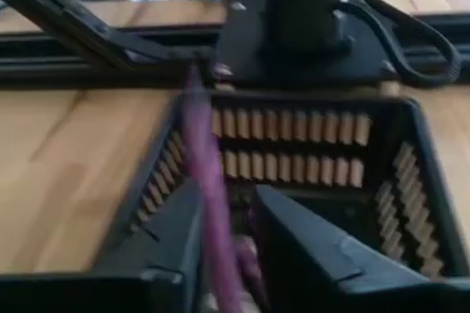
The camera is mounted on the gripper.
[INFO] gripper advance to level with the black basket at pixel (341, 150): 81 mm.
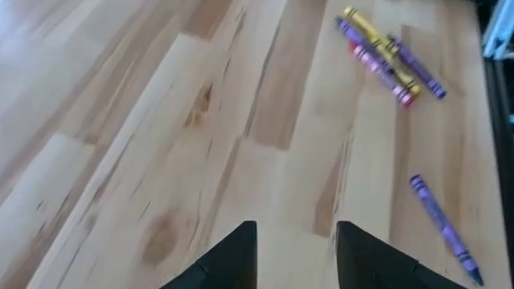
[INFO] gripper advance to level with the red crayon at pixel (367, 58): 266 mm.
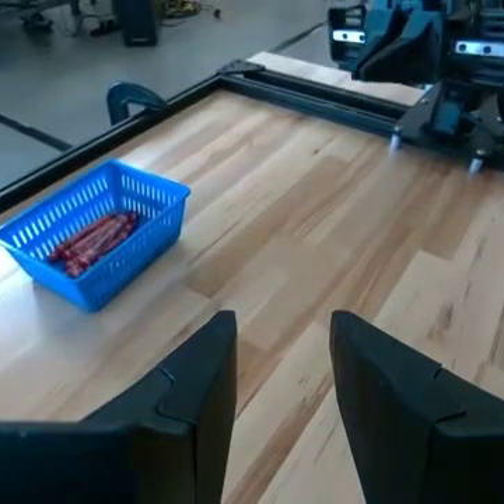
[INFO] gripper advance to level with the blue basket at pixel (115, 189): 391 mm.
